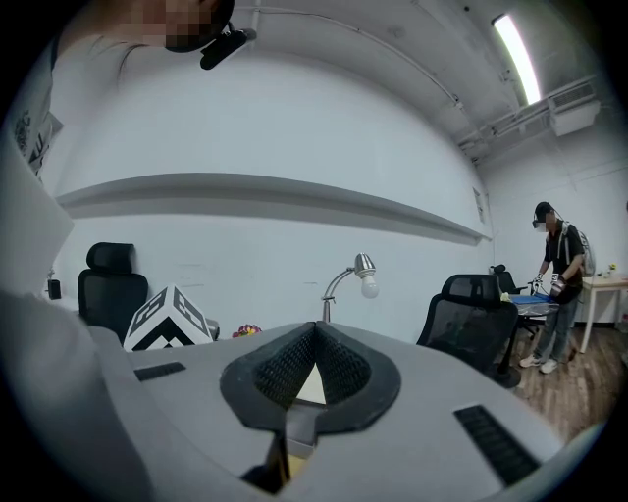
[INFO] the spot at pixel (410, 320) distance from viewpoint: 105.0 cm
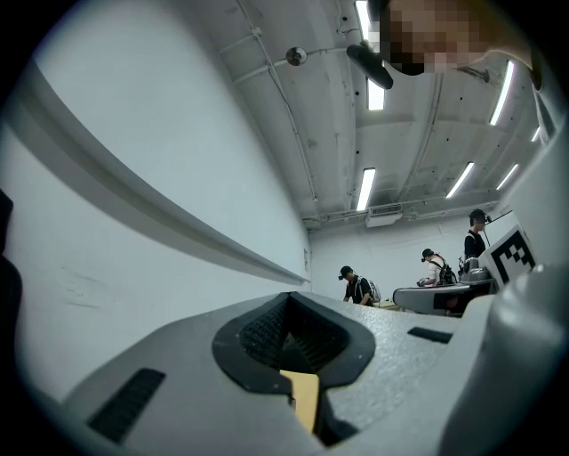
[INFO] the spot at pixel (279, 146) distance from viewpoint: 193.5 cm
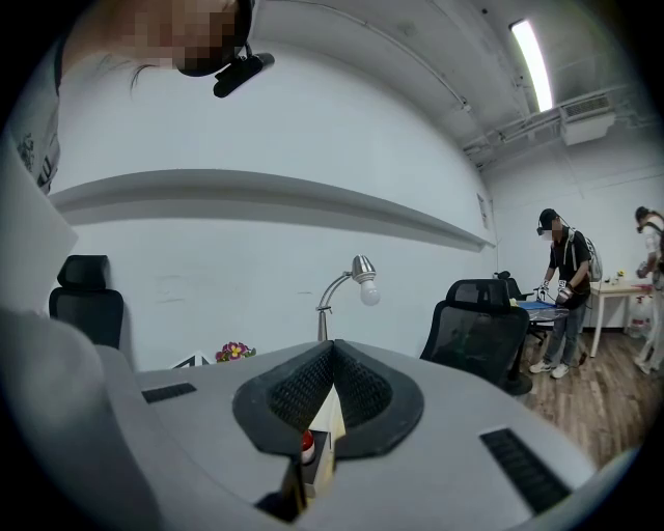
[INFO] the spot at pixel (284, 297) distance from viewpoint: 72.3 cm
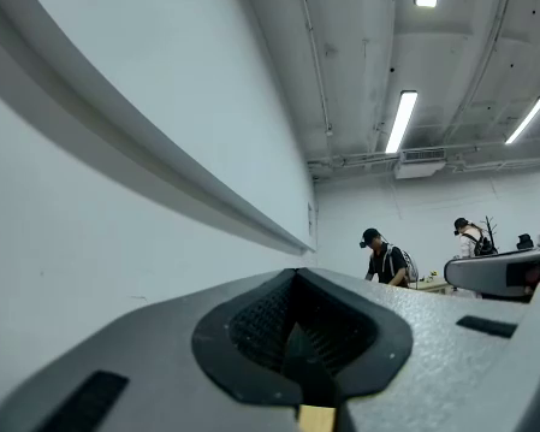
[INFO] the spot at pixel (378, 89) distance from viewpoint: 180.7 cm
